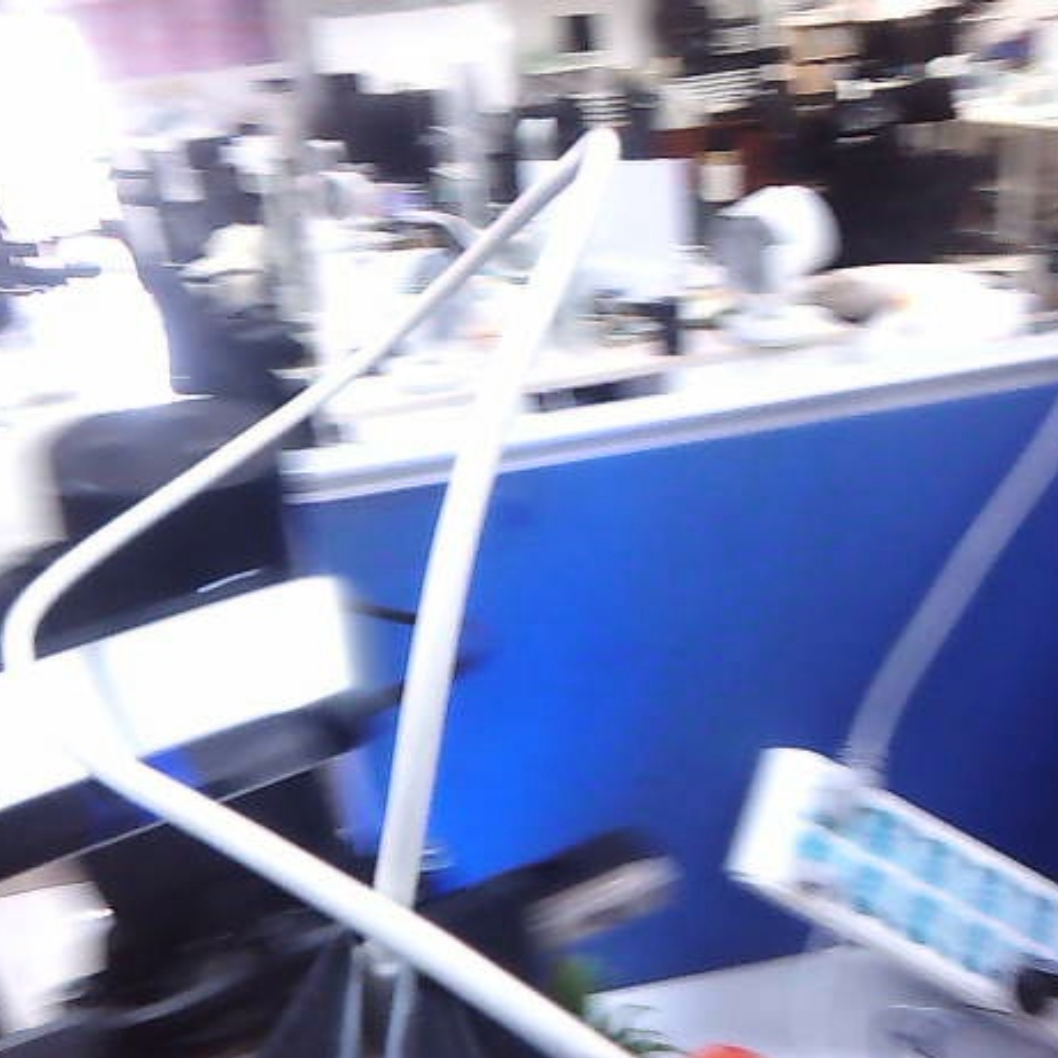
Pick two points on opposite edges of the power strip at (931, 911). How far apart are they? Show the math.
Actual span ≈ 10.2 cm
Edges: (903, 966), (970, 838)
Span in pixels = sqrt((970 - 903)^2 + (966 - 838)^2) = 144 px
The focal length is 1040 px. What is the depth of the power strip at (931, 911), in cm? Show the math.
Depth = focal length * actual span / span in pixels = 1040 * 10.2 / 144 = 73.7 cm
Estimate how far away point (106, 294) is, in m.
4.936
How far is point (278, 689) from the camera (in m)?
0.159
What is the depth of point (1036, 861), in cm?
81.9
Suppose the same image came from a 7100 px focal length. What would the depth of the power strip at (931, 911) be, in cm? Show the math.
Depth = focal length * actual span / span in pixels = 7100 * 10.2 / 144 = 502.9 cm
